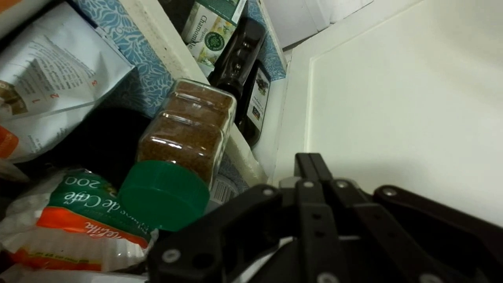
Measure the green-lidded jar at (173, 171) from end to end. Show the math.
Physical size ≈ 12.6 cm
Edge pixels: (152, 225), (207, 85)
Size in the image = √((207 - 152)² + (225 - 85)²) = 150 px
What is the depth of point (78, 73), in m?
0.21
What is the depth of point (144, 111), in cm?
31.1
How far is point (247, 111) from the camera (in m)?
0.48
